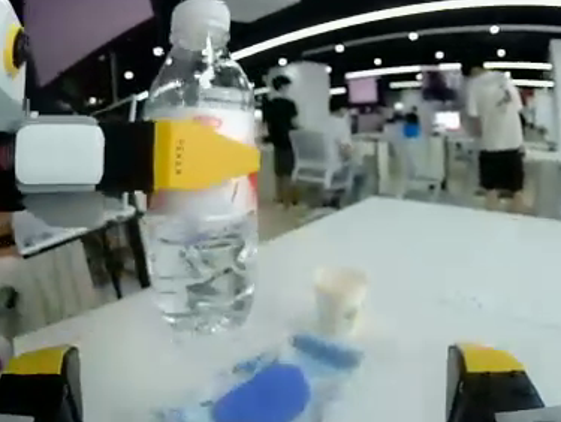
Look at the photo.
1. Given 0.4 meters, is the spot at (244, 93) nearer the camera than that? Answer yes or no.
Yes
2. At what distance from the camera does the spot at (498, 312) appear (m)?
It's about 0.39 meters away.
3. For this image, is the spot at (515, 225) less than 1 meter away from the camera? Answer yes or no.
Yes
